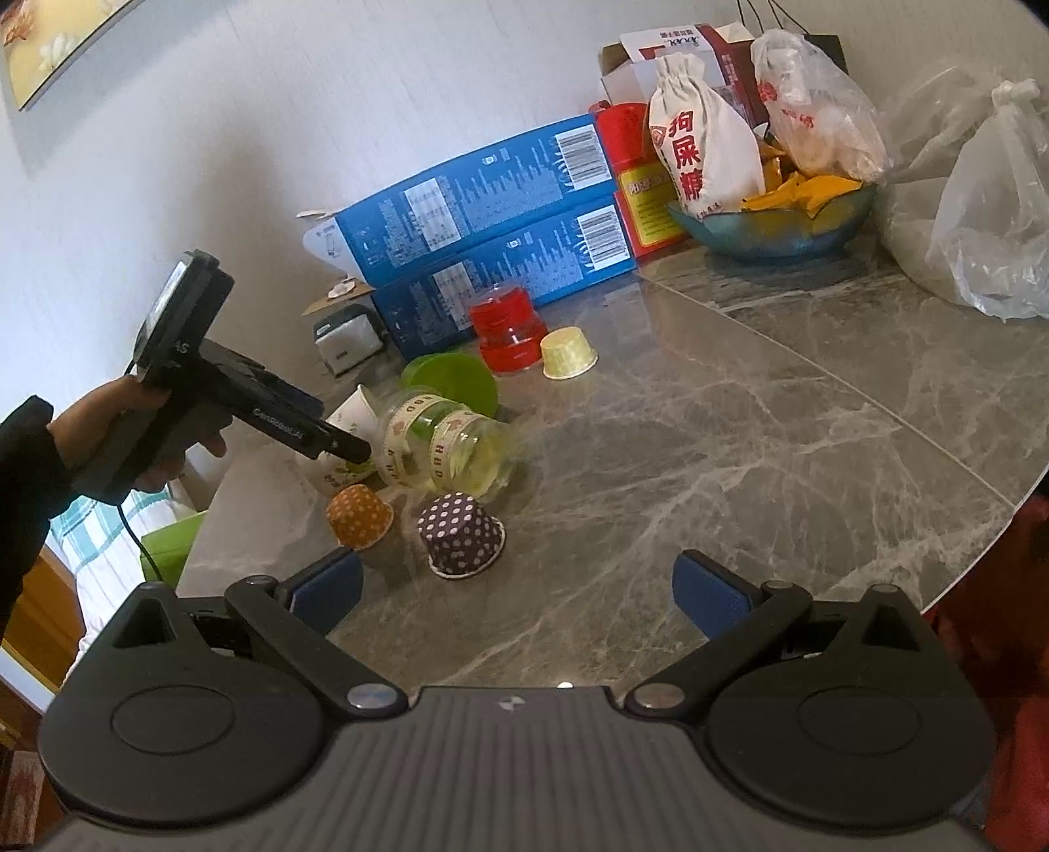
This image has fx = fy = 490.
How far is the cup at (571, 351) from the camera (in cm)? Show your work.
True size: about 4.3 cm
Opposite edges: (543, 358), (591, 347)
Apparent size = sqrt((591 - 543)^2 + (358 - 347)^2) = 49 px
Distance from the camera = focal length * true size / apparent size = 490 * 4.3 / 49 = 43.0 cm
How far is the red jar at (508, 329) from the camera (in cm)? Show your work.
True size: about 8.1 cm
Opposite edges: (489, 290), (526, 367)
Apparent size = sqrt((526 - 489)^2 + (367 - 290)^2) = 85 px
Distance from the camera = focal length * true size / apparent size = 490 * 8.1 / 85 = 46.7 cm
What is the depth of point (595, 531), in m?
0.270
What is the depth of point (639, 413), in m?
0.340
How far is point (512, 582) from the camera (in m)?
0.262
